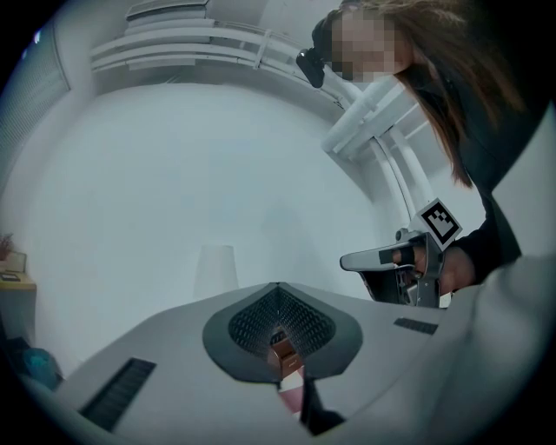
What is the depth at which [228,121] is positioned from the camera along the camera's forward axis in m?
0.76

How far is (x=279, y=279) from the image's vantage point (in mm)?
589

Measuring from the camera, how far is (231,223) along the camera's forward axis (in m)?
0.59

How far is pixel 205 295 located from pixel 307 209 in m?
0.66

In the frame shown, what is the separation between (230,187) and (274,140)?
1.668 feet

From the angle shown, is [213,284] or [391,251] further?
[213,284]

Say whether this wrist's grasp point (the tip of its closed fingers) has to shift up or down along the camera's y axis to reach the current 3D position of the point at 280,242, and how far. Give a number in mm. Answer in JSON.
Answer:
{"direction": "down", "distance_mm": 48}

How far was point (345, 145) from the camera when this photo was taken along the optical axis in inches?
40.63

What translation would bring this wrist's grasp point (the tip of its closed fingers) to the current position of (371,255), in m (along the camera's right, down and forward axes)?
(0.122, -0.006, 0.046)

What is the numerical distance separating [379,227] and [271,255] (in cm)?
103.7

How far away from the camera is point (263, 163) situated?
2.469 feet

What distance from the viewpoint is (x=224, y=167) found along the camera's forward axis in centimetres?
65.4

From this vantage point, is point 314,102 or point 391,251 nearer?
point 391,251

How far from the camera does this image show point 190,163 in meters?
0.59

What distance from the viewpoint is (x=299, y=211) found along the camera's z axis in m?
0.74

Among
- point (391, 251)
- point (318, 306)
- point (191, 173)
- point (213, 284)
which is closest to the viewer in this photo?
point (318, 306)

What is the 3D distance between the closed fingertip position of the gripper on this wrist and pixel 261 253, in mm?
502

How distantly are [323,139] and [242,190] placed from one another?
2.966 feet

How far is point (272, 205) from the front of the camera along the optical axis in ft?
2.27

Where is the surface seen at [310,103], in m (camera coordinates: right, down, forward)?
(0.429, -1.530, 1.335)

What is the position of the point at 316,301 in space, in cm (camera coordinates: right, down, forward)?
(2.6, 5.2, 7.7)

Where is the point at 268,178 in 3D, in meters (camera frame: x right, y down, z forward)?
(-0.055, -0.248, 0.732)

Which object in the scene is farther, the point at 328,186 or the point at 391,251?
the point at 328,186

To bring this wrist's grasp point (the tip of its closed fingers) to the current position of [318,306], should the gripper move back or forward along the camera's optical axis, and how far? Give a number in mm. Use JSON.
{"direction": "back", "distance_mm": 39}

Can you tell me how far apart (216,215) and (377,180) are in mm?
1363

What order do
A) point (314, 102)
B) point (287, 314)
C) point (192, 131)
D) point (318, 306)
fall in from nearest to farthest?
1. point (318, 306)
2. point (287, 314)
3. point (192, 131)
4. point (314, 102)

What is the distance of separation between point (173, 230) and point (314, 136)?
4.257ft
